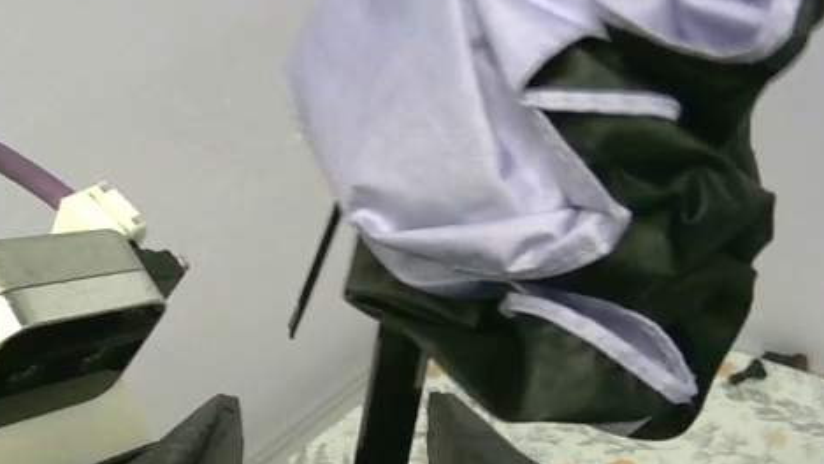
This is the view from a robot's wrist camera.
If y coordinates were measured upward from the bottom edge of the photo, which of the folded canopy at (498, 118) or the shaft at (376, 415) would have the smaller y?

the shaft

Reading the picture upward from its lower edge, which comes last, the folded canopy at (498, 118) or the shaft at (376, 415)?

the folded canopy

